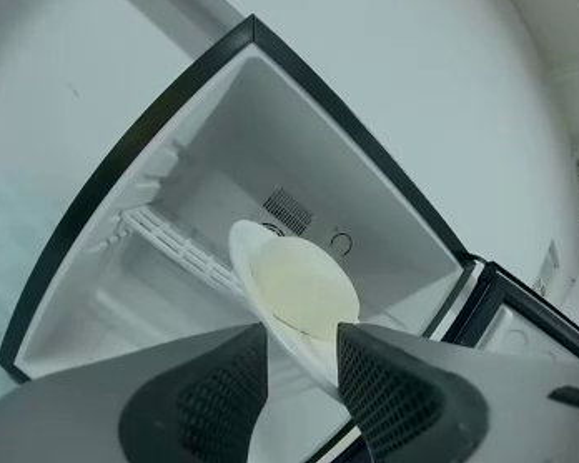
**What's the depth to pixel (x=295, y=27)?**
604 millimetres.

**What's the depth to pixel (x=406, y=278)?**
360 millimetres.

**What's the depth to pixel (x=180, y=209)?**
392 millimetres.

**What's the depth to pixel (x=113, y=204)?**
194 millimetres.

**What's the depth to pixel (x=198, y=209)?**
400 millimetres.

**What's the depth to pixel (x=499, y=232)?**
1055 millimetres.

